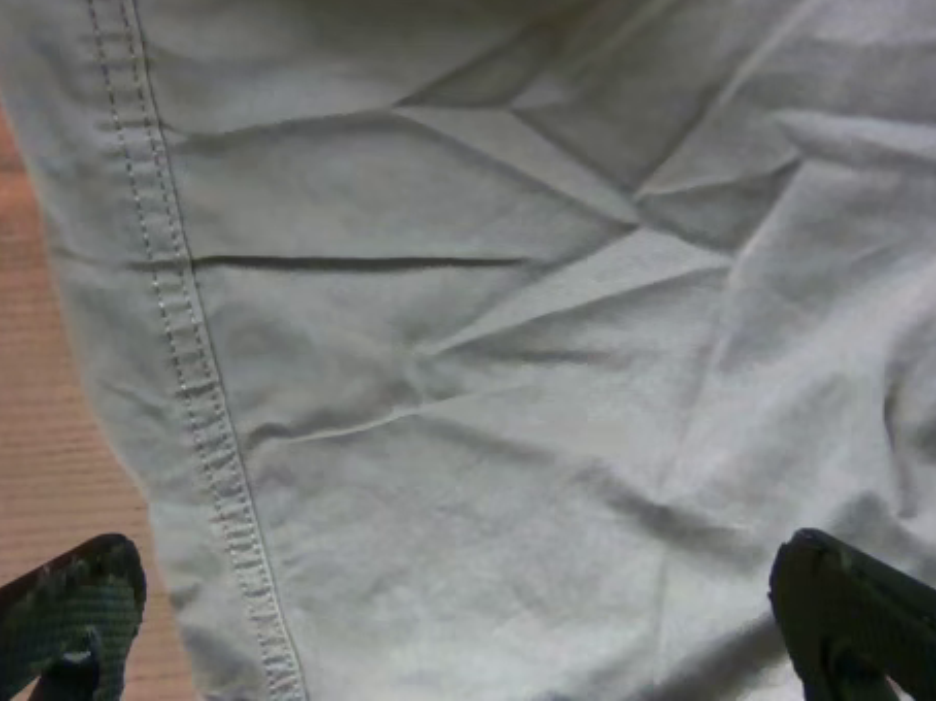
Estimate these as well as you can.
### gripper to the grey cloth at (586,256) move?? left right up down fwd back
34 millimeters to the right, 11 millimeters up and 100 millimeters forward.

